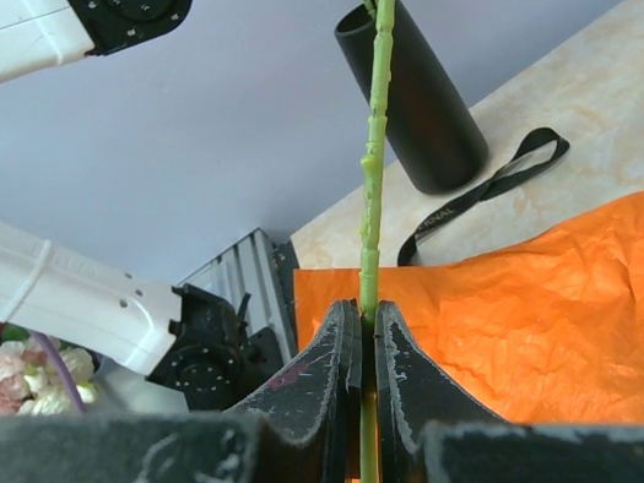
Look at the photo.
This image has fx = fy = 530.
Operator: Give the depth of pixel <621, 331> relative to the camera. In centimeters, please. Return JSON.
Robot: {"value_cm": 37.8}
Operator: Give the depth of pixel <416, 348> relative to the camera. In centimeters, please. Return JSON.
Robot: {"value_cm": 10.5}
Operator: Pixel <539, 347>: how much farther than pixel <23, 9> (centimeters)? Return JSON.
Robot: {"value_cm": 10.5}
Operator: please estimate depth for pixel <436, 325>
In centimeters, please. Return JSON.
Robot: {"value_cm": 47.6}
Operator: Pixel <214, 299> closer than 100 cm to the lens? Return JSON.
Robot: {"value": true}
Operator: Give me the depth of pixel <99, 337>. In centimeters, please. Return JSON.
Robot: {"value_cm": 43.4}
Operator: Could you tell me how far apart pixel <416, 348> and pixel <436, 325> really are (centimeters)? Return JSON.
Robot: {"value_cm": 38.5}
